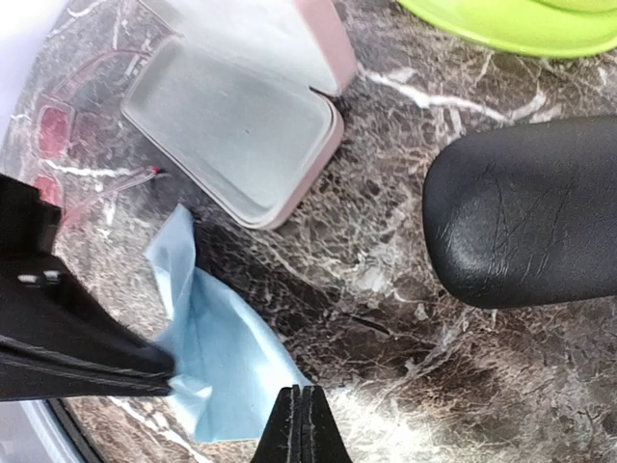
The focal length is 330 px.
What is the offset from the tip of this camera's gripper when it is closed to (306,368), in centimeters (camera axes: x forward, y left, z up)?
(5.0, -0.3, -1.1)

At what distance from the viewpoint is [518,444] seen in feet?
0.324

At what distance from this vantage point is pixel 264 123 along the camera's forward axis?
16.5cm

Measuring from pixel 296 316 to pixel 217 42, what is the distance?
0.164 m

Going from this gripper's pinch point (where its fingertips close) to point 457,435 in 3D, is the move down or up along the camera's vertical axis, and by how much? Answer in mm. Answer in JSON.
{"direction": "down", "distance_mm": 34}

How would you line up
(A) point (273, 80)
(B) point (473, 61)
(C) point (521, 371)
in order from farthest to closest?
(A) point (273, 80) → (B) point (473, 61) → (C) point (521, 371)

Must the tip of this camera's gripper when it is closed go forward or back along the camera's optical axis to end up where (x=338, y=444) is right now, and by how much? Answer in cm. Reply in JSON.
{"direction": "back", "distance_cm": 3.1}

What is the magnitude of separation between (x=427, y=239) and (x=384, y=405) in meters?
0.076

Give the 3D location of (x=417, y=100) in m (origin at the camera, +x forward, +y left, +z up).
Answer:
(0.135, -0.054, 0.059)

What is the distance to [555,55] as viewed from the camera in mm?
93

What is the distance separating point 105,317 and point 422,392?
135mm

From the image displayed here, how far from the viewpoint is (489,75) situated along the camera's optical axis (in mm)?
122

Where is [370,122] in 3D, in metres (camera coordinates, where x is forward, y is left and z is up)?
(0.144, -0.033, 0.050)

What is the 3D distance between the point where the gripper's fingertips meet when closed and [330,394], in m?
0.050

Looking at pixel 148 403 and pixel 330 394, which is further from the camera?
pixel 148 403

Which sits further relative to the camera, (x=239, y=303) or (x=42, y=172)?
(x=42, y=172)

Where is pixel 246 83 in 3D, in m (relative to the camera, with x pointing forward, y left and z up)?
(0.173, 0.030, 0.084)

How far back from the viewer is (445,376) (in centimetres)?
11.8

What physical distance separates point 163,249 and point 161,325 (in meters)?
0.047

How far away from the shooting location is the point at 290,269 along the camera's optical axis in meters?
0.153

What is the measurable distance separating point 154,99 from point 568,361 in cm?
28.1

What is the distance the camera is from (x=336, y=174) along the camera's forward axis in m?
0.148

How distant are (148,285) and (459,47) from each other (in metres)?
0.219

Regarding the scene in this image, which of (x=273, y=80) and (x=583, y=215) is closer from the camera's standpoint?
(x=583, y=215)

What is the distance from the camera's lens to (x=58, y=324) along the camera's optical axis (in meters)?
0.083

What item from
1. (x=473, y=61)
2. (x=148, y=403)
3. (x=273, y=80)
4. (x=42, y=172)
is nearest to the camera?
(x=473, y=61)

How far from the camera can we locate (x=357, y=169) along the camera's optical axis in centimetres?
14.5
